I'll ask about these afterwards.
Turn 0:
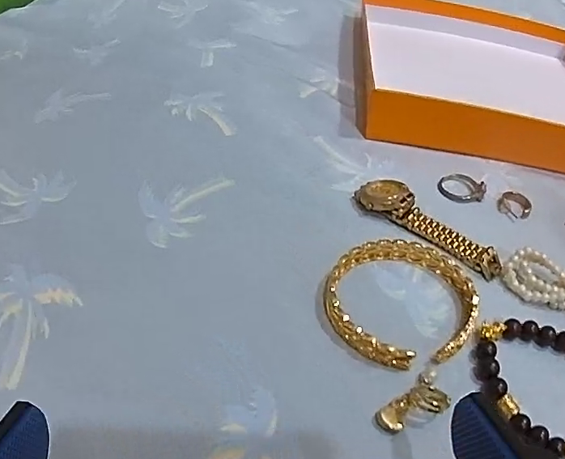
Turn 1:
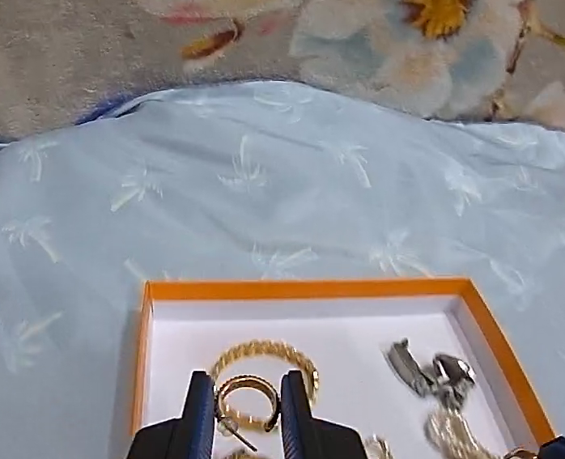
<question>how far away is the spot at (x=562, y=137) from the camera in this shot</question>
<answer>Estimated at 50.7 centimeters.</answer>
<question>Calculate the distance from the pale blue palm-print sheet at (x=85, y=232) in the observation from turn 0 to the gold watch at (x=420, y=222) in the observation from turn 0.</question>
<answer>About 14.9 centimeters, straight-line.</answer>
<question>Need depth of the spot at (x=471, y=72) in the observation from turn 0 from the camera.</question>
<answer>Somewhere near 35.4 centimeters.</answer>
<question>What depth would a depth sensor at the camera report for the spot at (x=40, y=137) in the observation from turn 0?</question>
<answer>Around 26.1 centimeters.</answer>
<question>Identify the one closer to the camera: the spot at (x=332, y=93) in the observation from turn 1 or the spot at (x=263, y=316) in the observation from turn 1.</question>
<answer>That would be the spot at (x=263, y=316) in the observation from turn 1.</answer>
